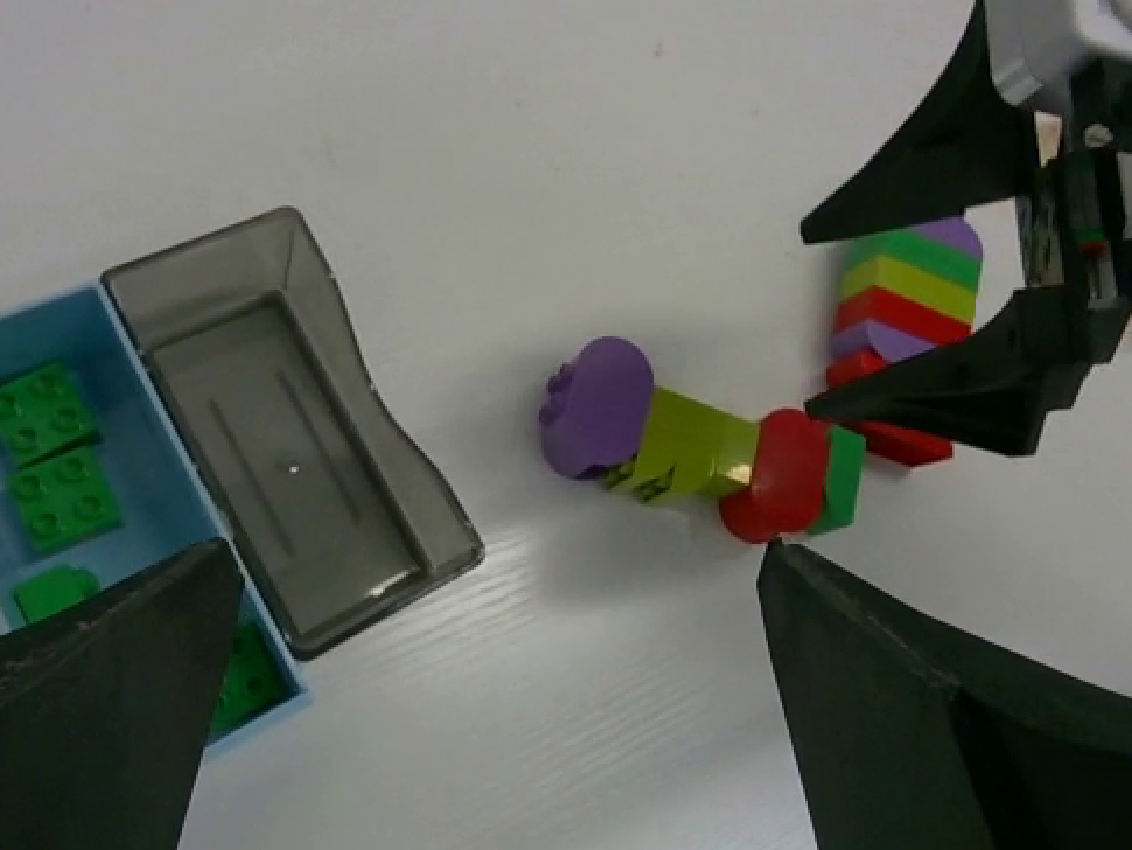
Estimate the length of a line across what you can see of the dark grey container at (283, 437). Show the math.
Physical span ≈ 16.9 cm
Edges: (196, 239), (393, 611)
Apparent span = √((393 − 196)² + (611 − 239)²) = 421 px
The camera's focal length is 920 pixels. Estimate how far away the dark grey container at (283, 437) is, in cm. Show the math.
Distance from the camera = focal length × physical span / apparent span = 920 × 16.9 / 421 = 36.9 cm
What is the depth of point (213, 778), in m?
0.353
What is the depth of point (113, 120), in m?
0.412
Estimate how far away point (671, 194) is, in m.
0.498
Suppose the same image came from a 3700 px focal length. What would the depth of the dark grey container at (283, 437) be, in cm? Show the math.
Distance from the camera = focal length × physical span / apparent span = 3700 × 16.9 / 421 = 148.5 cm
